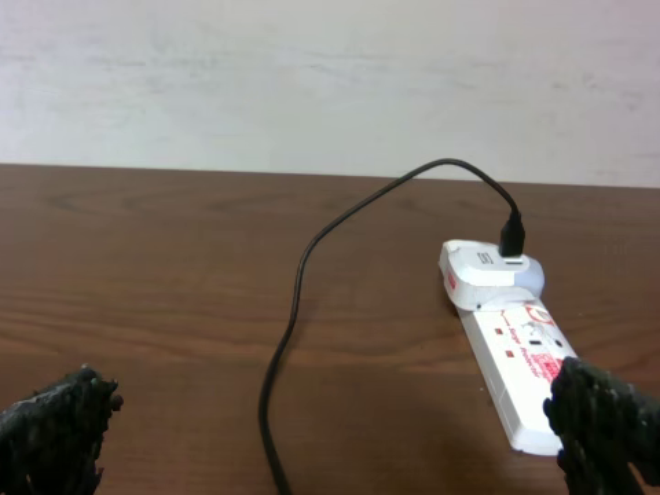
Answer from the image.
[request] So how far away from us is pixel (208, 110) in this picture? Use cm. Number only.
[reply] 57.1
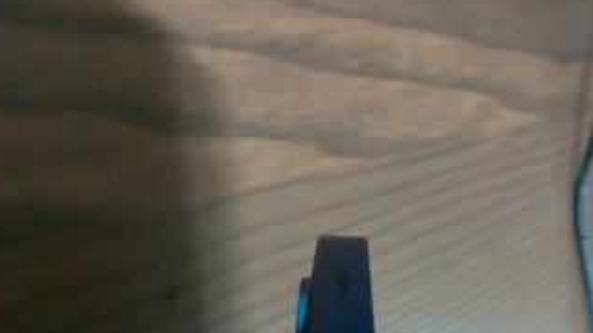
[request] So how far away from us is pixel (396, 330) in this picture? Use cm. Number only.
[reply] 16.9
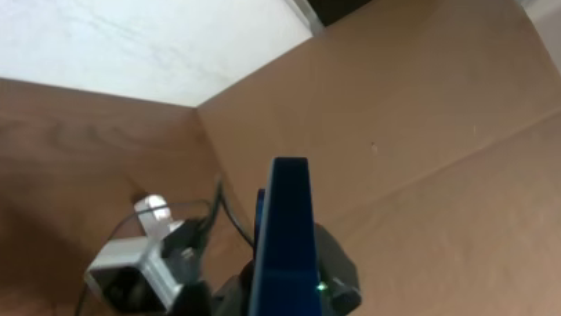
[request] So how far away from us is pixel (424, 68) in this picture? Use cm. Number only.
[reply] 100.6
